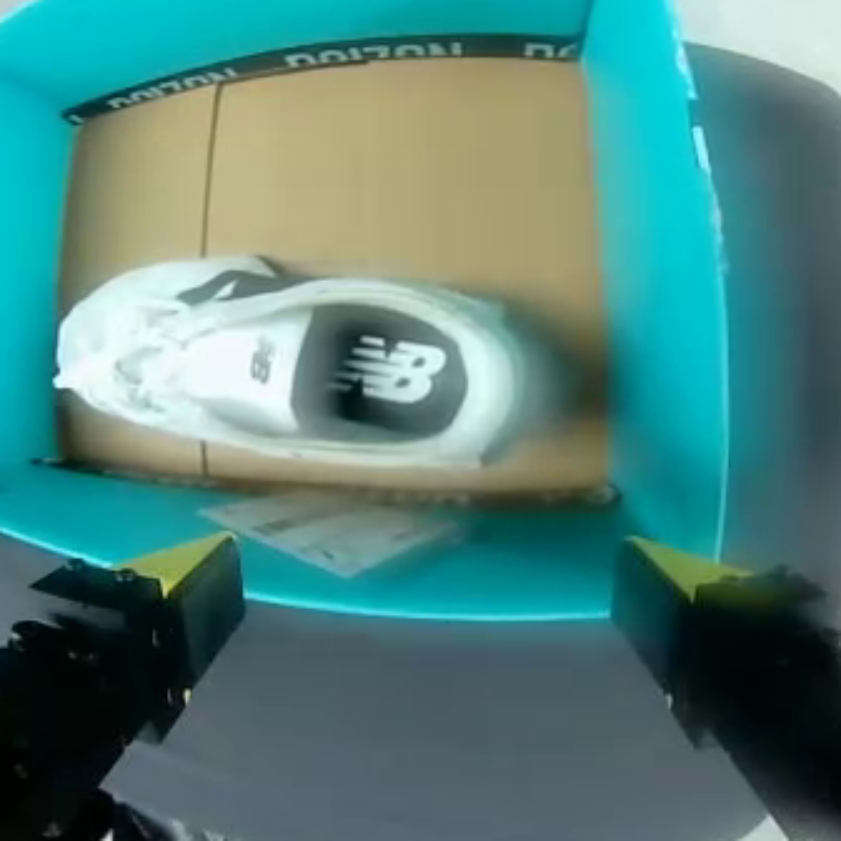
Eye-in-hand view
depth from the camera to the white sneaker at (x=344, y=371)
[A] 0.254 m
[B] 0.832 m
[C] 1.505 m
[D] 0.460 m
[A] 0.254 m
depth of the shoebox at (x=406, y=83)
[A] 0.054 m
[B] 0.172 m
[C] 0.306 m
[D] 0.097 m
[C] 0.306 m
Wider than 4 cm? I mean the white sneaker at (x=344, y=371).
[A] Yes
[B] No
[A] Yes
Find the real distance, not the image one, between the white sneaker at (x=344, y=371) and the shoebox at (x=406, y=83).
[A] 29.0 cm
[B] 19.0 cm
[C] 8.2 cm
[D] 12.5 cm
[B] 19.0 cm
